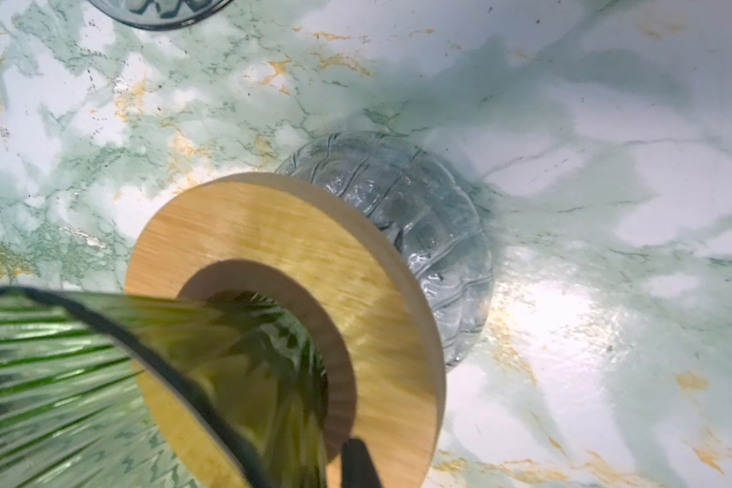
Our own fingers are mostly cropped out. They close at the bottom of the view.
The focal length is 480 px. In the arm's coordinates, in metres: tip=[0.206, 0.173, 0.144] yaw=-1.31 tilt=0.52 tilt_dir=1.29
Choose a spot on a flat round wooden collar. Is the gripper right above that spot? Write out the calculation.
Flat round wooden collar: at (330, 251)
Where the gripper would land: (357, 388)
Offset right in the picture: about -0.007 m
Offset up in the picture: about 0.033 m
Picture right, in the arm's axes = (cos(yaw), sin(yaw)) = (cos(-1.31), sin(-1.31)) = (0.258, -0.966)
Picture up, in the arm's axes = (-sin(yaw), cos(yaw)) = (0.966, 0.258)
Move = offset right * picture right + offset up * picture up = -0.007 * (0.258, -0.966) + 0.033 * (0.966, 0.258) = (0.030, 0.015) m
New position = tip + move = (0.206, 0.173) + (0.030, 0.015) = (0.236, 0.188) m
Distance to move = sqrt(0.030^2 + 0.015^2) = 0.034 m
Lined up (within 0.02 m)? 0.034 >= 0.02, so no
